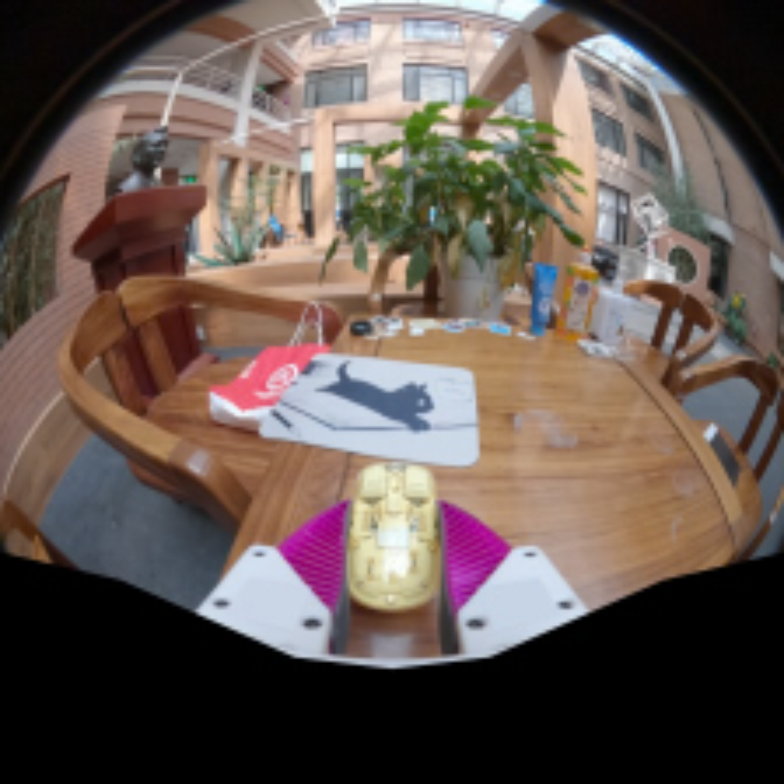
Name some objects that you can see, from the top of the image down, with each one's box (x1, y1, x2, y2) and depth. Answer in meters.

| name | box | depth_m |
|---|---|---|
| green potted plant | [346, 102, 584, 318] | 0.886 |
| wooden chair | [368, 252, 441, 318] | 0.907 |
| blue tube | [528, 262, 560, 336] | 0.553 |
| yellow bottle | [556, 262, 598, 340] | 0.555 |
| red paper bag | [210, 301, 329, 430] | 0.698 |
| gray cat mouse pad | [259, 354, 480, 466] | 0.378 |

